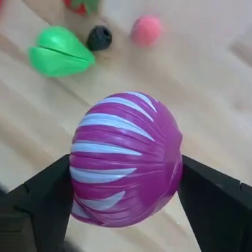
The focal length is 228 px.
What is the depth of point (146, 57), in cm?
23.1
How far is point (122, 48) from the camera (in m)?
0.235
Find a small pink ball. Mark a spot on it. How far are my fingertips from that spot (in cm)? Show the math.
Where the fingertips would meet: pixel (130, 165), depth ≈ 10.9 cm
Small pink ball: pixel (145, 30), depth ≈ 20.0 cm
Ahead = object depth − fingertip depth = 20.0 − 10.9 = 9.1 cm
Right of the fingertips ≈ 2.2 cm
Down from the fingertips ≈ -10.3 cm
Total distance = √(ahead² + right² + down²) = √(9.1² + 2.2² + (-10.3)²) = 13.9 cm
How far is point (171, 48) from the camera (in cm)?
22.3
